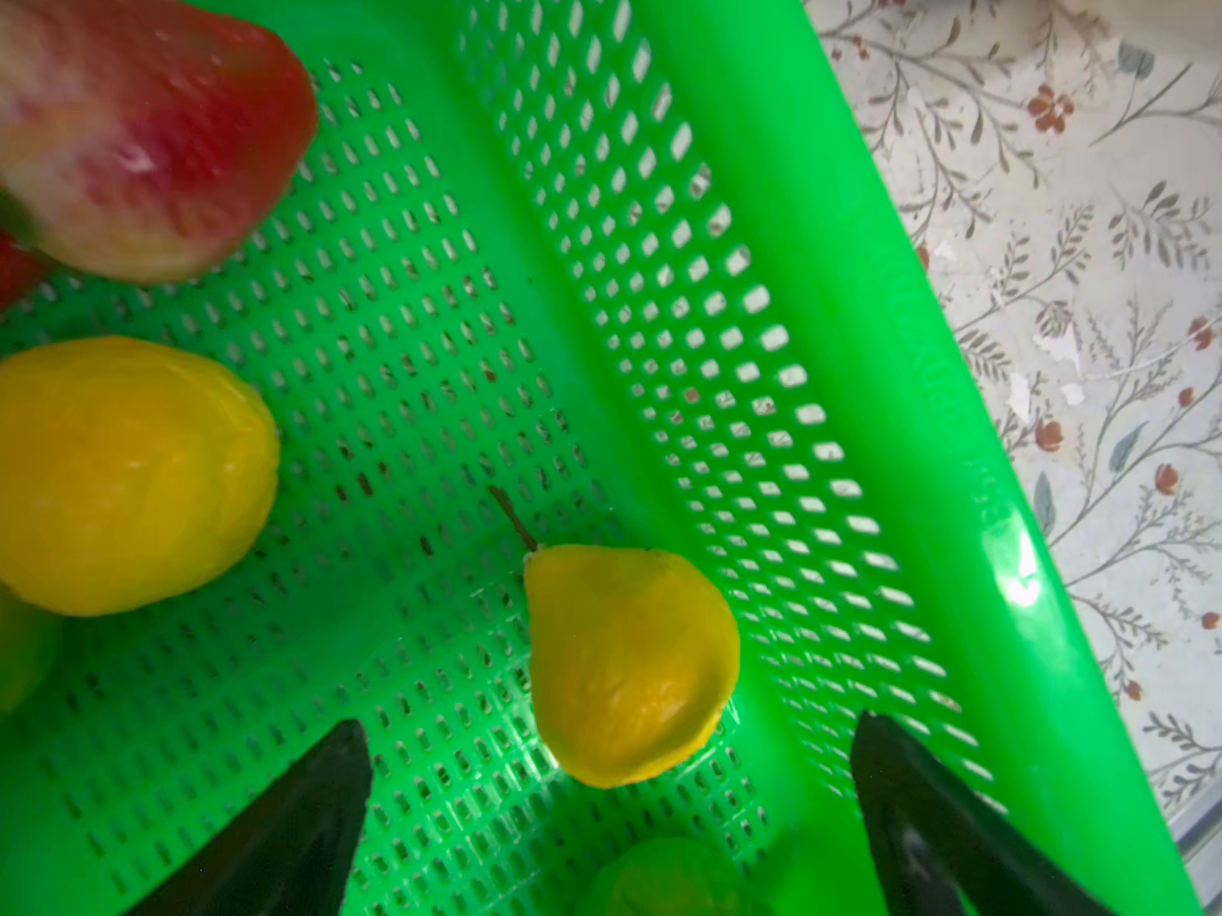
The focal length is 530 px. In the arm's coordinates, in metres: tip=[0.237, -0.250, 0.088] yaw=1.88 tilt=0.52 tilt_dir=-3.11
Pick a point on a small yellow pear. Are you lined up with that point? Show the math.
Small yellow pear: pixel (630, 666)
Spot straight below the gripper: (590, 693)
Error right in the picture ≈ 0.009 m
Error up in the picture ≈ 0.005 m
Picture right, in the arm's axes = (cos(yaw), sin(yaw)) = (cos(1.88), sin(1.88)) = (-0.304, 0.953)
Picture up, in the arm's axes = (-sin(yaw), cos(yaw)) = (-0.953, -0.304)
Move = error right × picture right + error up × picture up = 0.009 × (-0.304, 0.953) + 0.005 × (-0.953, -0.304) = (-0.008, 0.007) m
New position = tip + move = (0.237, -0.250) + (-0.008, 0.007) = (0.229, -0.243) m
Length of the move = √((-0.008)² + 0.007²) = 0.011 m
Lined up (within 0.02 m)? 0.011 < 0.02, so yes
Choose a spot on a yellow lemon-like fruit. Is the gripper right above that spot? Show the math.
Yellow lemon-like fruit: pixel (105, 473)
Spot straight below the gripper: (590, 693)
Error right in the picture ≈ -0.093 m
Error up in the picture ≈ 0.047 m
Picture right, in the arm's axes = (cos(yaw), sin(yaw)) = (cos(1.88), sin(1.88)) = (-0.304, 0.953)
Picture up, in the arm's axes = (-sin(yaw), cos(yaw)) = (-0.953, -0.304)
Move = error right × picture right + error up × picture up = -0.093 × (-0.304, 0.953) + 0.047 × (-0.953, -0.304) = (-0.017, -0.103) m
New position = tip + move = (0.237, -0.250) + (-0.017, -0.103) = (0.220, -0.353) m
Length of the move = √((-0.017)² + (-0.103)²) = 0.104 m
Lined up (within 0.02 m)? 0.104 ≥ 0.02, so no
